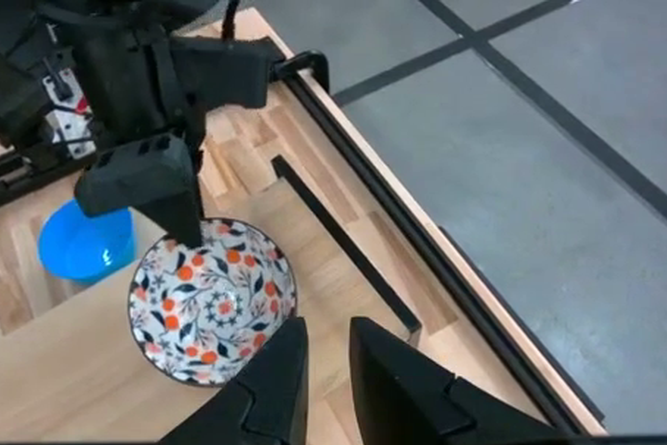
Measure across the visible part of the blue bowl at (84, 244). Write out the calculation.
Physical size ≈ 12.1 cm
Edge pixels: (40, 235), (135, 251)
Apparent size = √((135 − 40)² + (251 − 235)²) = 96 px
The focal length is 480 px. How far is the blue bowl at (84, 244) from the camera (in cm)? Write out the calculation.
Depth = focal length × physical size ÷ apparent size = 480 × 12.1 ÷ 96 = 60.5 cm
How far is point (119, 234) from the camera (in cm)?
61.3
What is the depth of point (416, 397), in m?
0.070
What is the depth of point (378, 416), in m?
0.086
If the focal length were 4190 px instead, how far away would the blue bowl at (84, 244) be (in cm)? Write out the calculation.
Depth = focal length × physical size ÷ apparent size = 4190 × 12.1 ÷ 96 = 528.1 cm
